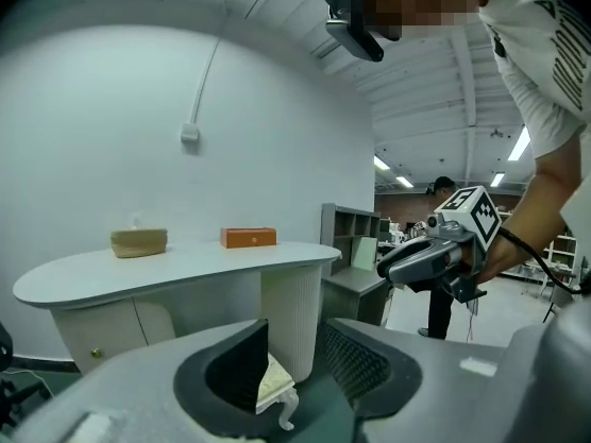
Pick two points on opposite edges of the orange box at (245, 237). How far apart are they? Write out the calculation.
Physical size ≈ 25.6 cm
Edge pixels: (221, 238), (275, 237)
Apparent size = √((275 − 221)² + (238 − 237)²) = 54 px
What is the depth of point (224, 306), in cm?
93.2
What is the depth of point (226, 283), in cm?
92.6
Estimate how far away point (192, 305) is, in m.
0.808
